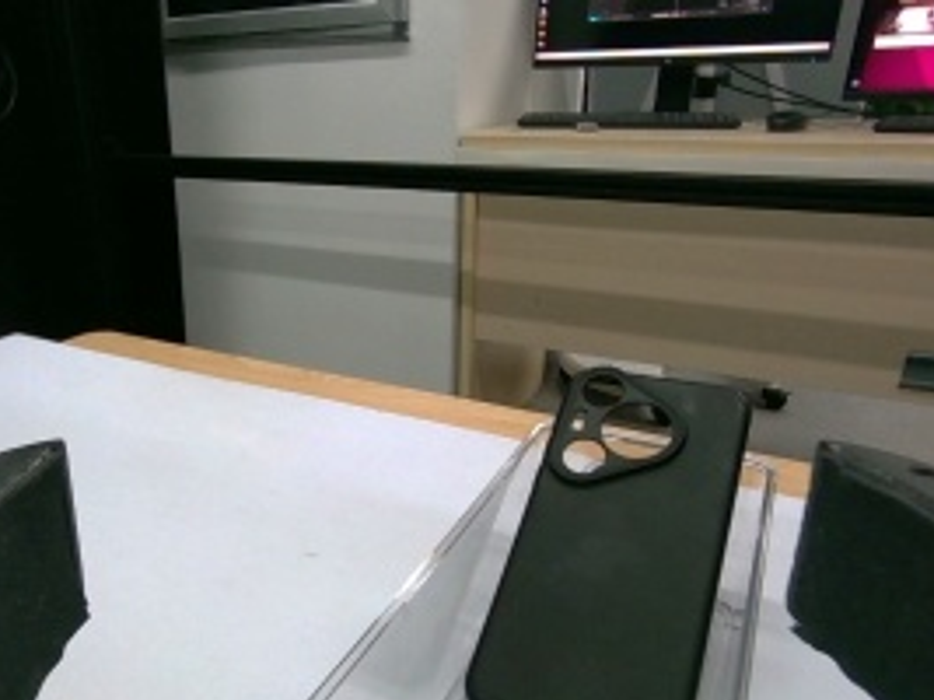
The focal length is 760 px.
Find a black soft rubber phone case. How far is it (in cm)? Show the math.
Location: (585, 663)
Opposite edges: (521, 526), (716, 591)
Span in the image = √((716 − 521)² + (591 − 526)²) = 206 px
Real span ≈ 7.5 cm
Distance from the camera = focal length × real span ÷ span in the image = 760 × 7.5 ÷ 206 = 27.7 cm
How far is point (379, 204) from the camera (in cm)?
162.8
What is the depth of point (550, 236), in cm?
150.1
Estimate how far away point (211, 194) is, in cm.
184.7
